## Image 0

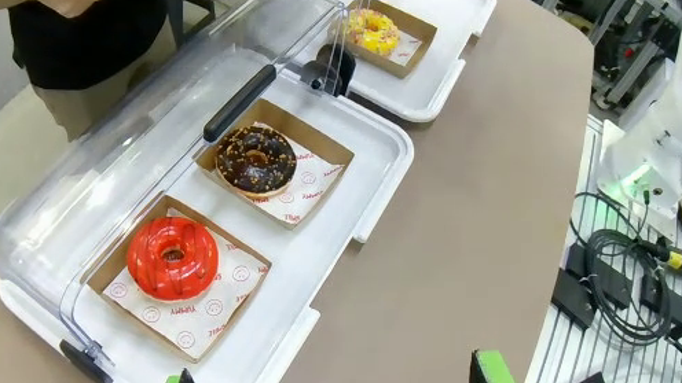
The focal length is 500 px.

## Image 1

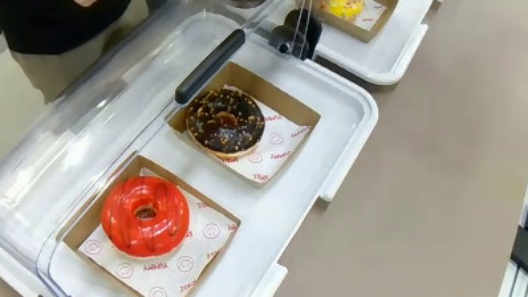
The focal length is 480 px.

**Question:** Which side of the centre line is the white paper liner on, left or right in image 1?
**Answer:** Left.

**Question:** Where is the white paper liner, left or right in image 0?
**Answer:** Left.

